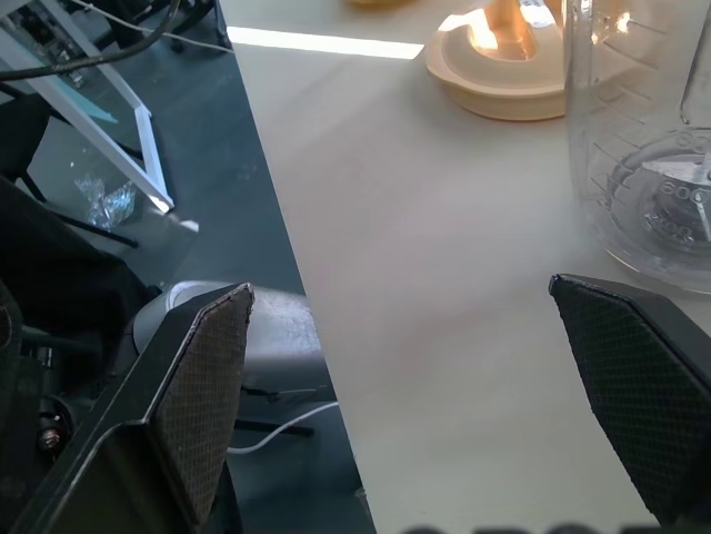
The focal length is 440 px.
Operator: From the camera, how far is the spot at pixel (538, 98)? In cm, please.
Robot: 24.5 cm
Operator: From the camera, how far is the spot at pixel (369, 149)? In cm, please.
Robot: 28.9 cm
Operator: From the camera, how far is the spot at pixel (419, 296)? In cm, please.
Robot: 21.7 cm
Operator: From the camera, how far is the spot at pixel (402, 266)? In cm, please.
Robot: 23.1 cm
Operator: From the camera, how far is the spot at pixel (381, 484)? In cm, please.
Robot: 17.4 cm
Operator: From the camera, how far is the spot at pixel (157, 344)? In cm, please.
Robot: 6.9 cm
